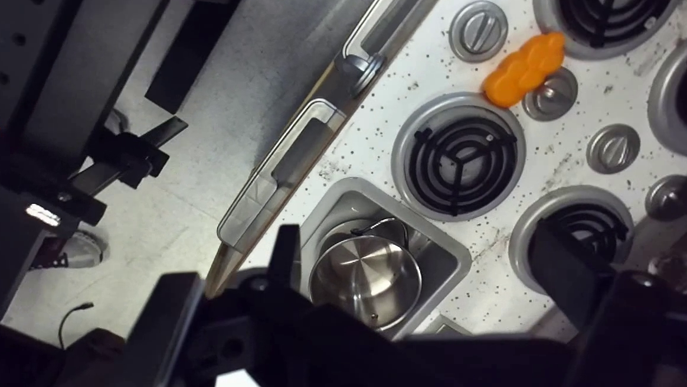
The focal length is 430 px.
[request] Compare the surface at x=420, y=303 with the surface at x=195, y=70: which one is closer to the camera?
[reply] the surface at x=420, y=303
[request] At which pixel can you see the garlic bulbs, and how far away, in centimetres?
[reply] not visible
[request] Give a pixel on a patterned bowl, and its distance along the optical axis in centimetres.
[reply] no patterned bowl visible
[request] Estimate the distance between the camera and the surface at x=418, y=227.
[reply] about 47.4 centimetres
